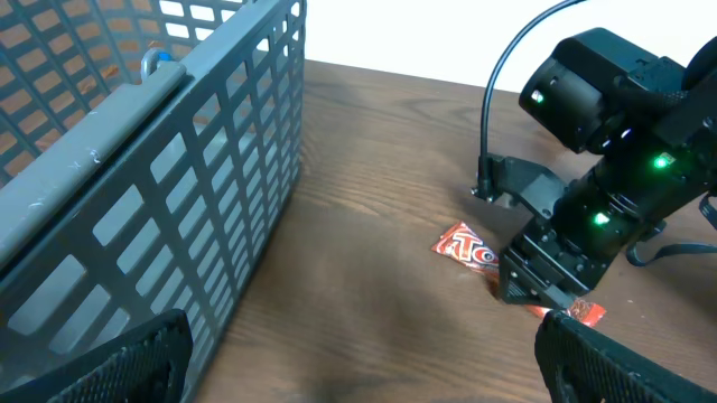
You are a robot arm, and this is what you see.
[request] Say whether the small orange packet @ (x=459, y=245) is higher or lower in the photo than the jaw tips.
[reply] higher
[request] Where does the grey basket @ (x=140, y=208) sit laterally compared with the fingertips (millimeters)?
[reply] left by 93 millimeters
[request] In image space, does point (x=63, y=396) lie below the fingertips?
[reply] yes
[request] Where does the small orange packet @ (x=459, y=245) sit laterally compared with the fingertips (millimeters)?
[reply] right by 114 millimeters
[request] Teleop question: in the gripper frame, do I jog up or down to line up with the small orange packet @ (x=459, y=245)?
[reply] down
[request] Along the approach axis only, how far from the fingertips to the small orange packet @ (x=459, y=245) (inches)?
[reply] 11 inches
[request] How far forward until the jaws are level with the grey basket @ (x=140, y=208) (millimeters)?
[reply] 66 millimeters
